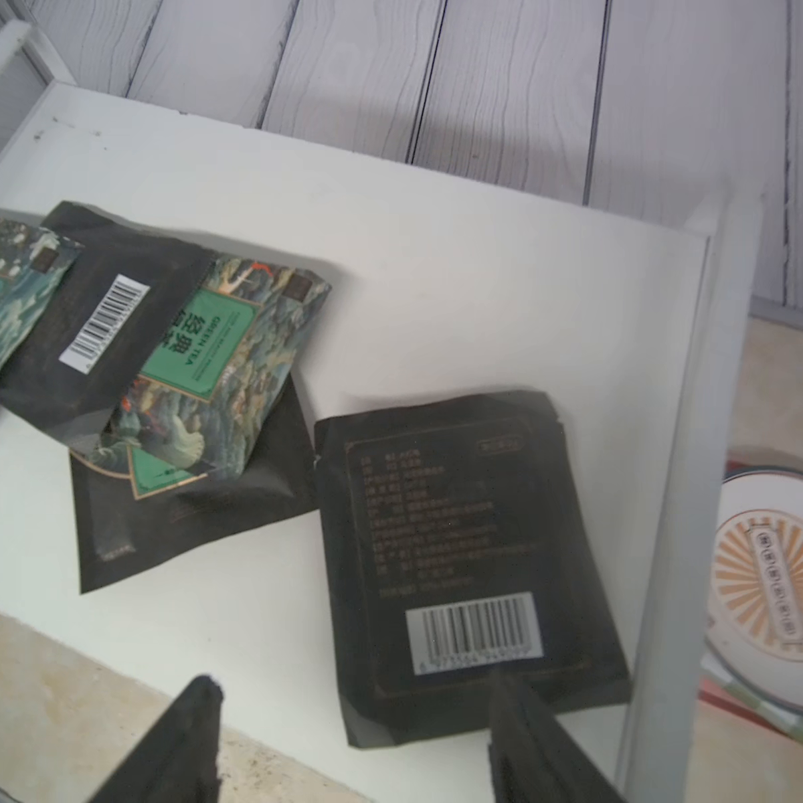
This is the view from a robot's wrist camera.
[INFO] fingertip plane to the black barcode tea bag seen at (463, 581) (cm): 3.7
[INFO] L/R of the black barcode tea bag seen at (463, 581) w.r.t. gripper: right
